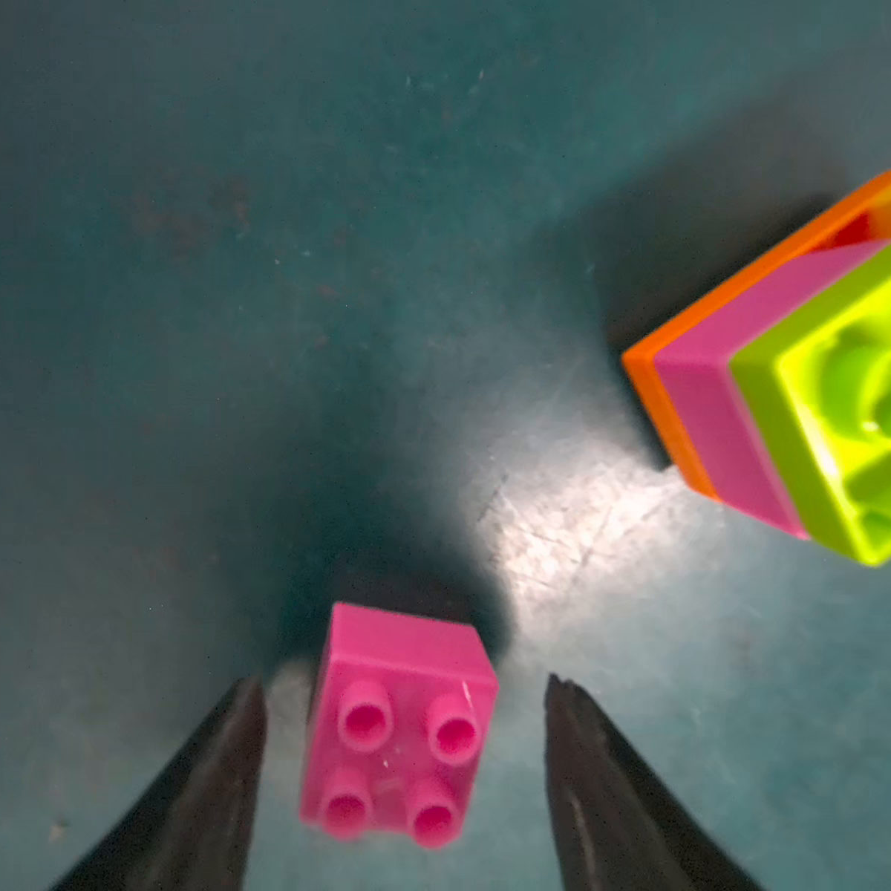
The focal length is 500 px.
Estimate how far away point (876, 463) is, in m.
0.067
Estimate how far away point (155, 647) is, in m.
0.099
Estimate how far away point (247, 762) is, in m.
0.086
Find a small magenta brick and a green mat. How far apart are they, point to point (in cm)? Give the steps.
Small magenta brick: at (399, 733), depth ≈ 8.7 cm
Green mat: at (13, 309), depth ≈ 8.8 cm
Offset across the image ≈ 9.8 cm
Depth offset = 8.8 − 8.7 = 0.1 cm
Total distance = √(offset across the image² + depth offset²) = √(9.8² + 0.1²) = 9.8 cm
